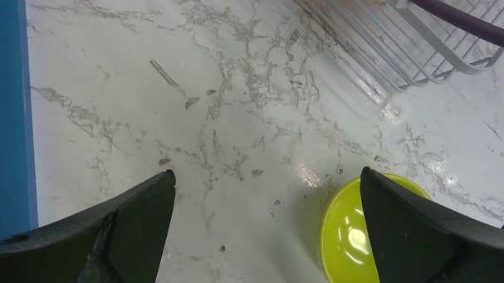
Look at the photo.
Input: What's the fingertip-to-target distance if the target is the yellow-green bowl at (354, 247)? No need to be exact.
Output: 18 centimetres.
